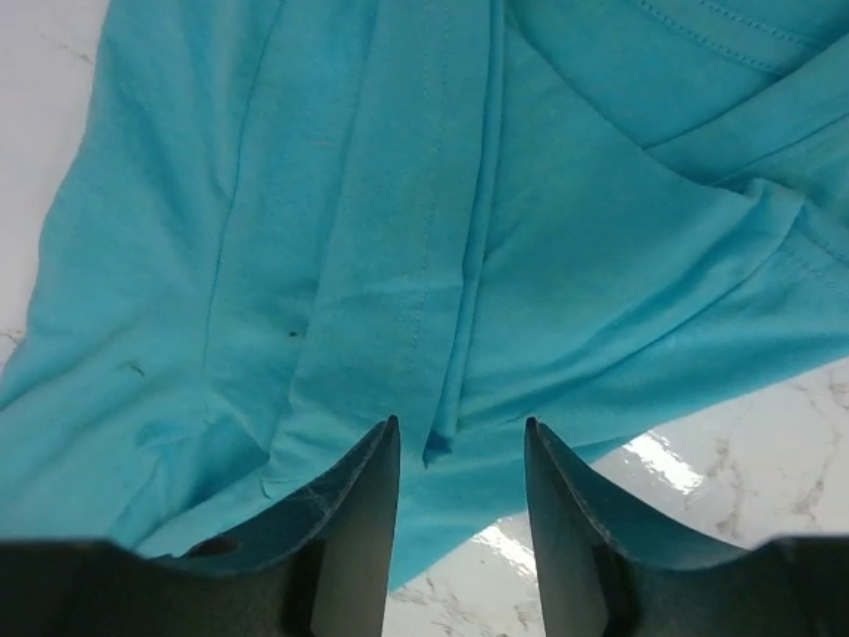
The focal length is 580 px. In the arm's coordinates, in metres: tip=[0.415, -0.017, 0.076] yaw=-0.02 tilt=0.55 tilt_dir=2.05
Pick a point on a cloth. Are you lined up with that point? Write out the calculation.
Cloth: pixel (465, 219)
Spot straight below the gripper: (503, 362)
Gap right in the picture ≈ -0.015 m
Gap up in the picture ≈ 0.046 m
Picture right, in the arm's axes = (cos(yaw), sin(yaw)) = (cos(-0.02), sin(-0.02)) = (1.000, -0.020)
Picture up, in the arm's axes = (-sin(yaw), cos(yaw)) = (0.020, 1.000)
Move = gap right × picture right + gap up × picture up = -0.015 × (1.000, -0.020) + 0.046 × (0.020, 1.000) = (-0.014, 0.046) m
New position = tip + move = (0.415, -0.017) + (-0.014, 0.046) = (0.401, 0.029) m
Length of the move = √((-0.014)² + 0.046²) = 0.048 m
Lined up (within 0.02 m)? 0.048 ≥ 0.02, so no
